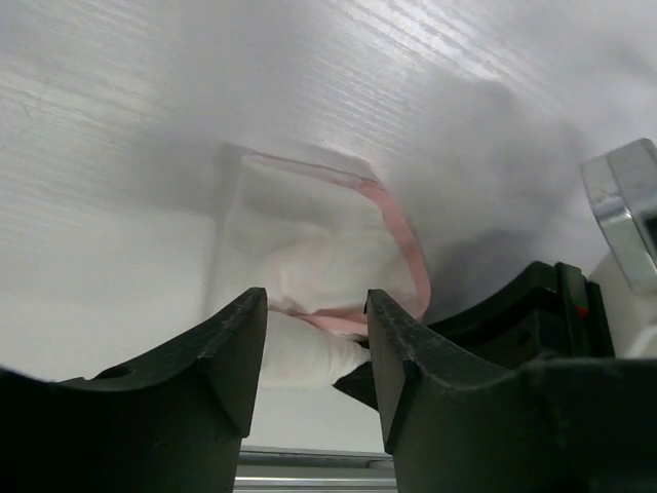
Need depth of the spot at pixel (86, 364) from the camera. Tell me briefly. Depth: 20 cm.
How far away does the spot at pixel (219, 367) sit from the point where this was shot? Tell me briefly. 9 cm or so.
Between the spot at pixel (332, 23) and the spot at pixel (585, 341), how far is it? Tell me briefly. Somewhere around 15 cm.
